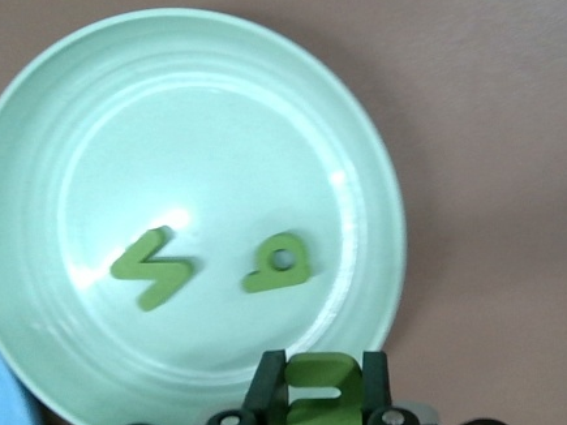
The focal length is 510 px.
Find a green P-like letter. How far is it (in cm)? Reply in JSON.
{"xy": [283, 267], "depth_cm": 23.6}
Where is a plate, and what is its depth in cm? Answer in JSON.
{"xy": [181, 209], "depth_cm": 24.0}
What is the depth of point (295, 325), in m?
0.238
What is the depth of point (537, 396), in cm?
24.0
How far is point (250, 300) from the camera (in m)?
0.240
